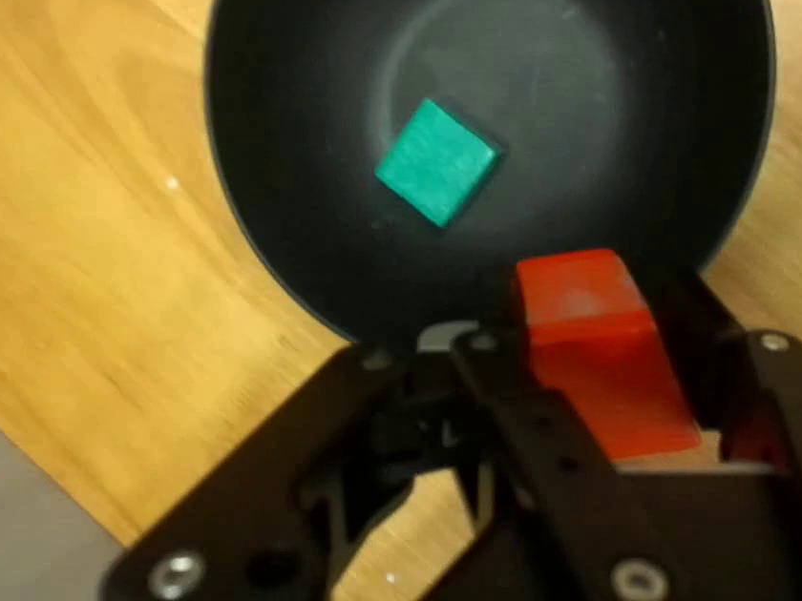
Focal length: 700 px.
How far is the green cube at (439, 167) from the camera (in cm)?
27.1
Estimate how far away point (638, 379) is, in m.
0.136
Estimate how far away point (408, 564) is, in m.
0.323
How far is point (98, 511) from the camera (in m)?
0.353
